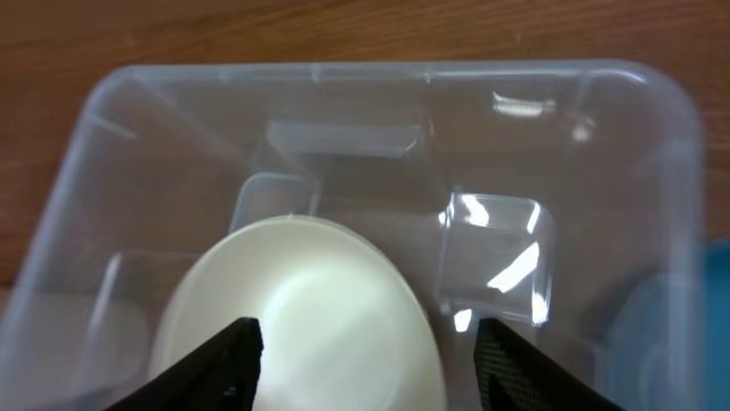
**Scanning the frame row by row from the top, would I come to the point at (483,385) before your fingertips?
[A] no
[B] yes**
[A] no

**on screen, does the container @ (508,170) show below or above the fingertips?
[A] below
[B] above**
[B] above

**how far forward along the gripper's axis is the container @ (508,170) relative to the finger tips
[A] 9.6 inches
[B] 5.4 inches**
[B] 5.4 inches

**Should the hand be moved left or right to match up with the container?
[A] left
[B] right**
[B] right

